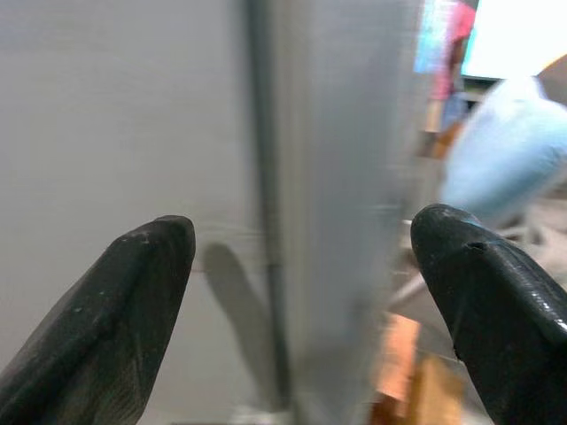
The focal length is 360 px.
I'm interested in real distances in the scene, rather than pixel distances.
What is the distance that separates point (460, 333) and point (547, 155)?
676 mm

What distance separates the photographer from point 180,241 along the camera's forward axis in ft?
0.29

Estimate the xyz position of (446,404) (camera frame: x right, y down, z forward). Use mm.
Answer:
(382, 459, 856)

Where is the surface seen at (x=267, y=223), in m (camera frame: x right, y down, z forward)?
(-0.007, 0.004, 0.120)

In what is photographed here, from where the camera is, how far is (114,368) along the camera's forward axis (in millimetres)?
61

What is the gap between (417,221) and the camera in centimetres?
9.6

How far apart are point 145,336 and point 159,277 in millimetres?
12

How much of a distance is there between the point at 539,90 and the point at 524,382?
901 millimetres

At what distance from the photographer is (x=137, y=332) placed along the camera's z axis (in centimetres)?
6.7

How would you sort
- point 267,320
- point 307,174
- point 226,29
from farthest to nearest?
point 267,320, point 307,174, point 226,29

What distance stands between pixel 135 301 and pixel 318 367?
10.9 centimetres

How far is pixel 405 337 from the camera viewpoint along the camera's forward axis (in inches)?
33.11

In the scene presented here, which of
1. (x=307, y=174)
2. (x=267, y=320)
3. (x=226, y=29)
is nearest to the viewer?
(x=226, y=29)

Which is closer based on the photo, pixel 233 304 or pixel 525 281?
pixel 525 281

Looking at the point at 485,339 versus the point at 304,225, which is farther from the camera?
the point at 304,225

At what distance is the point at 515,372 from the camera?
6.3 cm

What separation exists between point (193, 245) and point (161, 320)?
28 millimetres

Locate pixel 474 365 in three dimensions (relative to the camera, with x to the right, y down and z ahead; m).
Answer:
(0.039, 0.032, 0.075)

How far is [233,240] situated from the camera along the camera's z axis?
0.12 metres

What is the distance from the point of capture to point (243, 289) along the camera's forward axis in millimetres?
135

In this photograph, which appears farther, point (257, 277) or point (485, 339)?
point (257, 277)

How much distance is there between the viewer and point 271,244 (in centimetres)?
12.3
